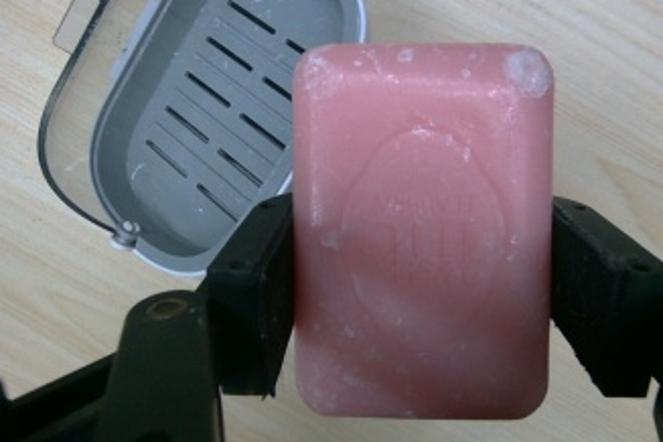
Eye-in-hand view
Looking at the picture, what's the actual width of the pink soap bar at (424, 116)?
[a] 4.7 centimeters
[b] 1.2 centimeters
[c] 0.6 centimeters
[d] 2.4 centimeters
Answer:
a
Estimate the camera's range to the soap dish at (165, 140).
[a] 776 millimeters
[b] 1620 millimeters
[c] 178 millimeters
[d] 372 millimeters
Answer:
c
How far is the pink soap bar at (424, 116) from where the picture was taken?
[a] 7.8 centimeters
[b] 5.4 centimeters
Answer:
a
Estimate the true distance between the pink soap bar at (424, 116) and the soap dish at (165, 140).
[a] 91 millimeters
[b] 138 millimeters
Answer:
b
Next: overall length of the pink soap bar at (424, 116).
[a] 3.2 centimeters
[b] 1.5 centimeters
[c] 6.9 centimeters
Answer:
c
